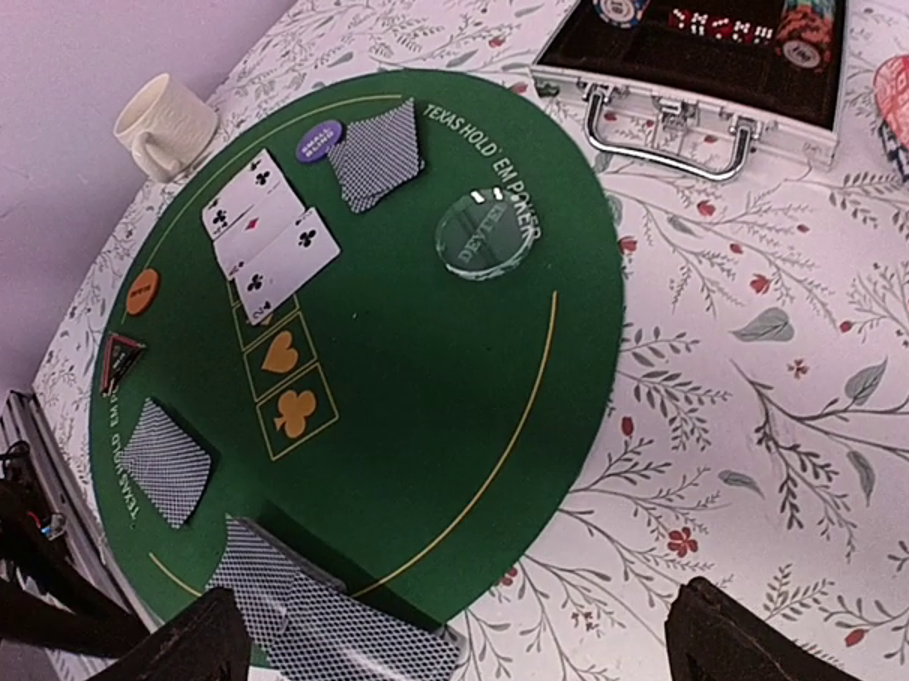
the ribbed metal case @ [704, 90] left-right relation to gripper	Right.
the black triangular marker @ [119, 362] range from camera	401 millimetres.
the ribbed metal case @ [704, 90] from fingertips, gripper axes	Right by 149 millimetres, up by 123 millimetres and forward by 228 millimetres.
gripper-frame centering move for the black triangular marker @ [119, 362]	Left by 304 millimetres and down by 88 millimetres.
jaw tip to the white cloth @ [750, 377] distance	197 millimetres.
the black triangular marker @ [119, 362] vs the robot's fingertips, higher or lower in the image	Higher.
